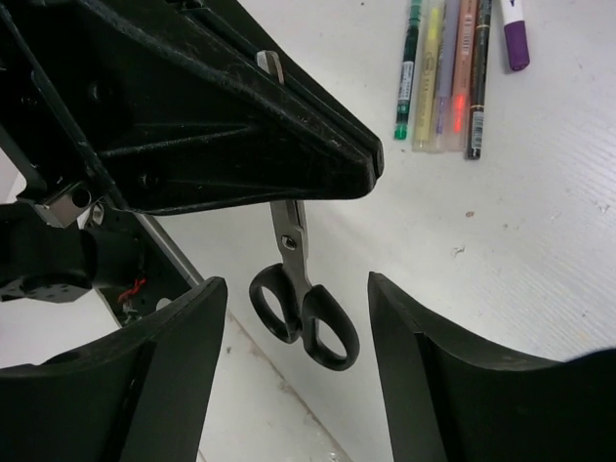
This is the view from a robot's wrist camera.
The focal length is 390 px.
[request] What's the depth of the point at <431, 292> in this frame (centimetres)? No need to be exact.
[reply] 28 cm.
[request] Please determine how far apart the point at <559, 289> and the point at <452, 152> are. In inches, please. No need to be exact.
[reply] 5 in.
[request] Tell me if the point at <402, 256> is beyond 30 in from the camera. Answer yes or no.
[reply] No.
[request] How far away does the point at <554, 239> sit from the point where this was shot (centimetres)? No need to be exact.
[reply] 25 cm.
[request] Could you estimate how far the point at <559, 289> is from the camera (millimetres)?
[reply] 243 mm.
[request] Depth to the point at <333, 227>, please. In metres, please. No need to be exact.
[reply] 0.32 m.
